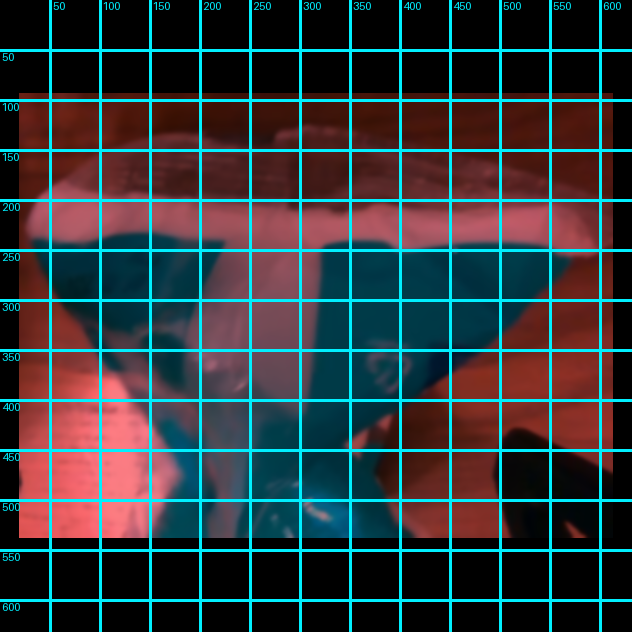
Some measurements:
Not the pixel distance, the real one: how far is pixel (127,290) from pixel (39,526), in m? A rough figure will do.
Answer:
approx. 0.14m
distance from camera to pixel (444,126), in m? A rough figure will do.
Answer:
approx. 0.12m
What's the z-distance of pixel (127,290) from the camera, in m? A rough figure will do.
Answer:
approx. 0.07m
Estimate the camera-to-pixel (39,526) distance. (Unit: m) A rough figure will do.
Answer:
approx. 0.15m
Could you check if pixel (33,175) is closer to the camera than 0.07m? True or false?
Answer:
false
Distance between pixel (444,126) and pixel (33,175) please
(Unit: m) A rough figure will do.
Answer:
approx. 0.12m
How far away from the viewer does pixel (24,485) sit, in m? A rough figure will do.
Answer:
approx. 0.15m
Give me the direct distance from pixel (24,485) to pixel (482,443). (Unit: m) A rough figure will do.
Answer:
approx. 0.16m
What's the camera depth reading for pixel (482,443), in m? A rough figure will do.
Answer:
approx. 0.14m
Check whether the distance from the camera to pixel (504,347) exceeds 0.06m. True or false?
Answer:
true
